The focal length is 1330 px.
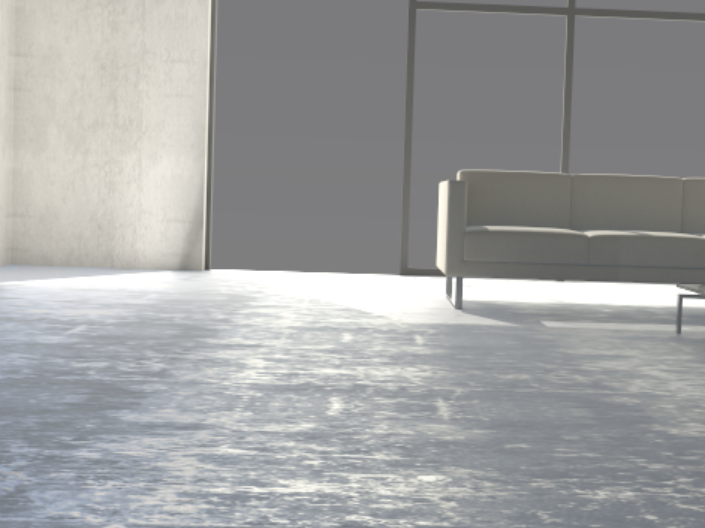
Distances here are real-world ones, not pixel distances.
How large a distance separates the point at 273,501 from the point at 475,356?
2.14 metres

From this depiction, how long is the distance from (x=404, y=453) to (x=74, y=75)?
6303 mm

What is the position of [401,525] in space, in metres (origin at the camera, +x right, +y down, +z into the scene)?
(0.08, 0.40, 2.01)

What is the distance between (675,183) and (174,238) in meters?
3.31

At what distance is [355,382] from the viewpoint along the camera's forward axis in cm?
357

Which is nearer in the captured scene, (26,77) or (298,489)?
(298,489)

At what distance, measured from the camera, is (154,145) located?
8.42 metres

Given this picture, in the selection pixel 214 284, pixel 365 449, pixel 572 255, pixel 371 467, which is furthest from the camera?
pixel 214 284

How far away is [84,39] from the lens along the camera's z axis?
331 inches

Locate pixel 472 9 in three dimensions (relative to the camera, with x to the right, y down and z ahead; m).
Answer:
(0.77, -1.64, 8.51)

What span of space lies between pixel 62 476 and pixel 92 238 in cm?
628

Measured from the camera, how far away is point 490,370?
12.8 ft

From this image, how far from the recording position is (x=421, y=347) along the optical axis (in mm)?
4442

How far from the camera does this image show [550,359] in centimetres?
420

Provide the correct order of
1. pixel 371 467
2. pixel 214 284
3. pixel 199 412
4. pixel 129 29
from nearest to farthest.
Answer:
pixel 371 467 → pixel 199 412 → pixel 214 284 → pixel 129 29

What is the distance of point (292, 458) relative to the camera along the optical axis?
8.23ft

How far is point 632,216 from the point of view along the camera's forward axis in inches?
261

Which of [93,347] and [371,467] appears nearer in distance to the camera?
[371,467]

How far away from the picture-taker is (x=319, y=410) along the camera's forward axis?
3.08m

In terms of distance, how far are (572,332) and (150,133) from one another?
13.4 feet

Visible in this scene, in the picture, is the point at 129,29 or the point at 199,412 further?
the point at 129,29

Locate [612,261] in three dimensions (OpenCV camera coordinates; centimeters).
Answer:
(120, -1, 603)

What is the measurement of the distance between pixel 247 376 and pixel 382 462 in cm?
120
